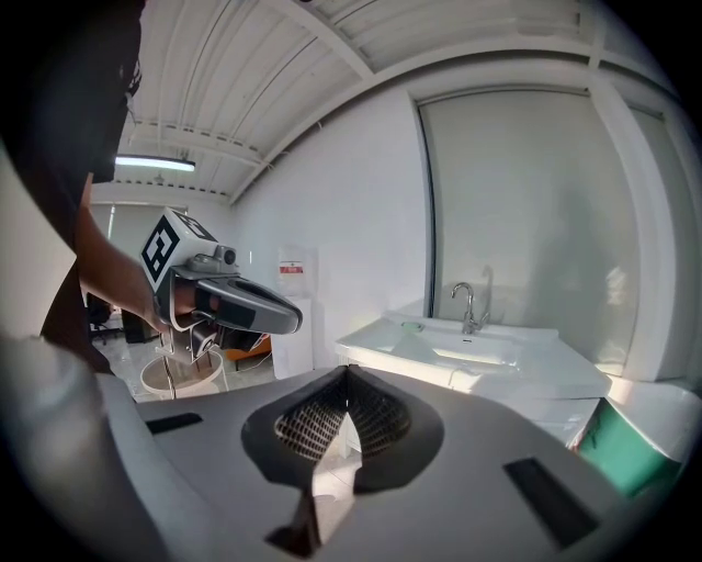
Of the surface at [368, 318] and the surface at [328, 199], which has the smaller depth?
the surface at [368, 318]
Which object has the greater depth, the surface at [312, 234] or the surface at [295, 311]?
the surface at [312, 234]
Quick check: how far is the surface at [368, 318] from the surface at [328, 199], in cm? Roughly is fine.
100 cm
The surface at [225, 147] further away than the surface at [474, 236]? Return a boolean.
true
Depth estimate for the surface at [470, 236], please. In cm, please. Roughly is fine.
82 cm
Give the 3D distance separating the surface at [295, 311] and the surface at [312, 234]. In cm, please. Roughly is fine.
135 cm
